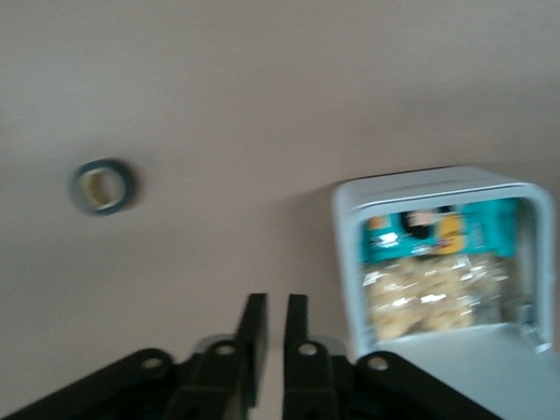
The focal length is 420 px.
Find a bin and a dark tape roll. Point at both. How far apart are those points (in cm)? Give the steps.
Bin: at (347, 240), depth ≈ 30.0 cm
Dark tape roll: at (103, 187), depth ≈ 40.8 cm
Difference across the image ≈ 23.0 cm
Depth difference = 40.8 − 30.0 = 10.8 cm
Total distance = √(difference across the image² + depth difference²) = √(23.0² + 10.8²) = 25.4 cm
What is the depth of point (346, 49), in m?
0.387
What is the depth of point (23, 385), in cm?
44.9
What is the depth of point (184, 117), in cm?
39.6
